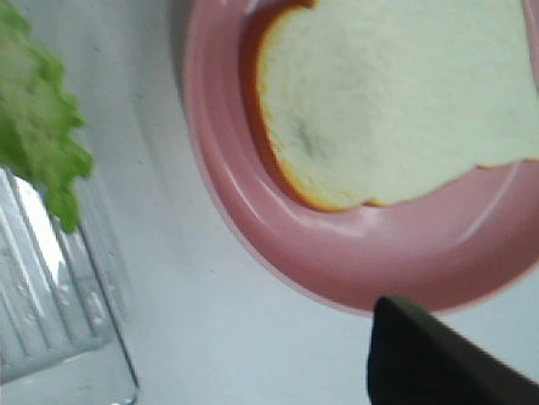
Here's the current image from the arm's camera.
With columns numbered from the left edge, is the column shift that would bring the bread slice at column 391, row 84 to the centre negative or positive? negative
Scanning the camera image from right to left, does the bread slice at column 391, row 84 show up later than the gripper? no
